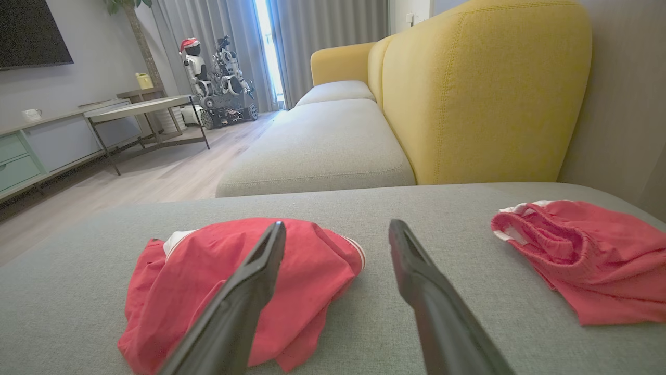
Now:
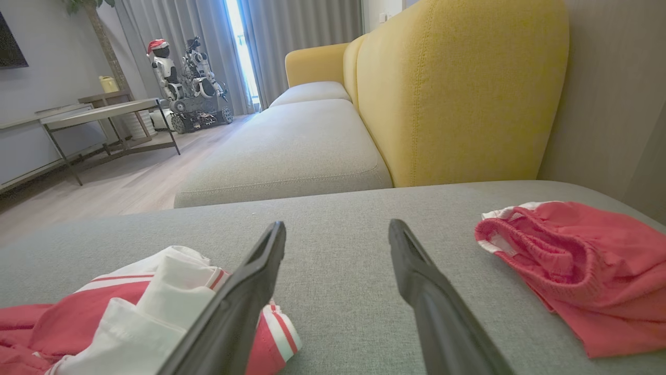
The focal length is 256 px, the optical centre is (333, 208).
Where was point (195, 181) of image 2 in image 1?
[235, 174]
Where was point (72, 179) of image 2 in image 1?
[110, 169]
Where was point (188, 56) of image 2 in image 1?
[218, 54]
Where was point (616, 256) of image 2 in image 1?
[610, 245]
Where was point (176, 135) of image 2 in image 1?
[205, 130]
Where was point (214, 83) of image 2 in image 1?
[242, 81]
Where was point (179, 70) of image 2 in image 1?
[209, 68]
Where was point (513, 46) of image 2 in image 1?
[537, 56]
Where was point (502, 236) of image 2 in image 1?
[515, 228]
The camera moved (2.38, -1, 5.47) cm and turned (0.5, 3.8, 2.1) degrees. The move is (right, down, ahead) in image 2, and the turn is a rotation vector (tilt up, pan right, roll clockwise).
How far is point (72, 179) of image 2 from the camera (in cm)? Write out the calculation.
Match in image 1: (110, 169)
Lens distortion: too large to triangulate
Estimated depth ~ 196.9 cm
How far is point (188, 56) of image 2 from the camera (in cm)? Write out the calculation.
Match in image 1: (218, 54)
Lens distortion: small
Corrected for the turn = (218, 54) rotated by (-0.5, -3.8, -2.1) degrees = (192, 57)
Shift in x = 192 - 188 = 4 px, too small to triangulate
Estimated depth ~ 293.8 cm
